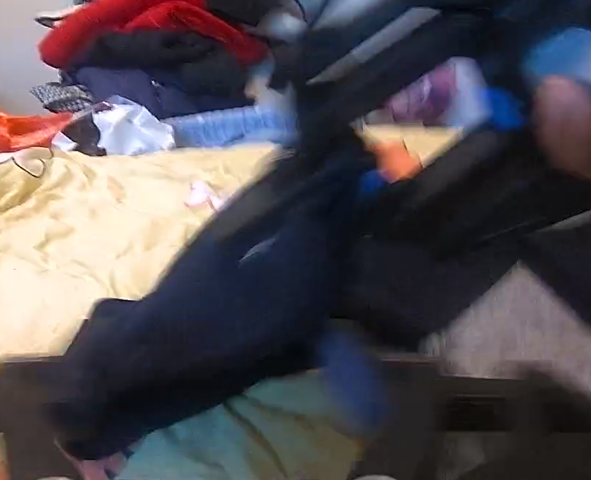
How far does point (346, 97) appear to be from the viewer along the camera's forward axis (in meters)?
0.148

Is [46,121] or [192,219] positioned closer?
[192,219]

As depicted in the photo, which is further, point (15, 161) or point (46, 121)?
point (46, 121)

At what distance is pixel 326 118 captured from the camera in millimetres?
153

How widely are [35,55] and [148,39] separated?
1096 millimetres

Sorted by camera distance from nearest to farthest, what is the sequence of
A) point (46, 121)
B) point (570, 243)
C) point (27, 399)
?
point (27, 399), point (570, 243), point (46, 121)

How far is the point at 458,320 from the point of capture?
26.0cm

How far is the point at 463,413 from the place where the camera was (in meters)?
0.085

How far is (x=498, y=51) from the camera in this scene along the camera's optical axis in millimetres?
131

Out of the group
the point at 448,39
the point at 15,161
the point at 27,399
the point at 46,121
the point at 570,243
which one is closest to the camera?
the point at 27,399

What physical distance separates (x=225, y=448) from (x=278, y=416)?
27 mm

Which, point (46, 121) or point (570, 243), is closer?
point (570, 243)

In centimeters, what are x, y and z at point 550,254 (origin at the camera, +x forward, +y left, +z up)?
(28.9, -14.5, -1.0)

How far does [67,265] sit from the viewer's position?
370 millimetres

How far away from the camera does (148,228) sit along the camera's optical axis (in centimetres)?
41.6

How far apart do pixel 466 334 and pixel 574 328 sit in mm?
57

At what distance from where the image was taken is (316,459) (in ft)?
0.643

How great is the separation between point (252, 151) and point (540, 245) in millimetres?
372

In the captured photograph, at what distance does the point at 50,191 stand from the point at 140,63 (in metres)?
1.050

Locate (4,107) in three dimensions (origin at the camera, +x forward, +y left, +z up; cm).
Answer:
(226.7, 135.6, 61.2)

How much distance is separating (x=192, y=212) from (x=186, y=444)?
0.257 m

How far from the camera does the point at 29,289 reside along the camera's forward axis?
342 mm

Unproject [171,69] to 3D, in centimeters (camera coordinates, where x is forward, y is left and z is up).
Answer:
(146.4, 34.1, 47.7)
